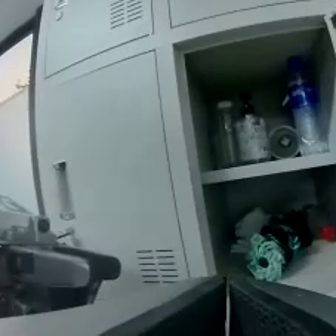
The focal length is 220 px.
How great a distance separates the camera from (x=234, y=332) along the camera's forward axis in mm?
93

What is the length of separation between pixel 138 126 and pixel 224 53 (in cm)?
23.4

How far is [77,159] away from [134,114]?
0.450ft

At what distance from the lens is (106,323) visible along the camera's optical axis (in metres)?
0.069

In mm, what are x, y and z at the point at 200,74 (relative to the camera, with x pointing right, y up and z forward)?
(69, 219, 501)

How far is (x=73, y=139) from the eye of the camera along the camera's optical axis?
16.43 inches

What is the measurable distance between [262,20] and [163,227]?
35.2 cm

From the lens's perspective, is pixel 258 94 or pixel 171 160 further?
pixel 258 94

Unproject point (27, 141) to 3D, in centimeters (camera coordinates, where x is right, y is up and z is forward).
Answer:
(-32.6, 5.8, 50.6)

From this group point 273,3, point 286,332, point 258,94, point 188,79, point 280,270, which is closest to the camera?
point 286,332

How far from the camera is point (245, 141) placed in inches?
18.53

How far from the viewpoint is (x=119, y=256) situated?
387 mm

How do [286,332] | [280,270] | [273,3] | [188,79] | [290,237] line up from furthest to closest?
1. [188,79]
2. [290,237]
3. [280,270]
4. [273,3]
5. [286,332]

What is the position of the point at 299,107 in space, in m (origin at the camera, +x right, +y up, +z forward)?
(0.288, 0.140, 0.430)

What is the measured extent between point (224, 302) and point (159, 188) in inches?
10.08

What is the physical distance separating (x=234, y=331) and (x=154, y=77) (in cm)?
34.2

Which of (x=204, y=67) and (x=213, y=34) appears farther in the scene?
(x=204, y=67)

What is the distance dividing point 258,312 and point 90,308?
0.065 m

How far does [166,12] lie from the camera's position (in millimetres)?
339

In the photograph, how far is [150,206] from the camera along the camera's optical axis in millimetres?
357

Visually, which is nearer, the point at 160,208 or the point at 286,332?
the point at 286,332

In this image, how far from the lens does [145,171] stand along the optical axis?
0.357m

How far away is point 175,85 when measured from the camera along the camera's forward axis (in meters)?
0.334
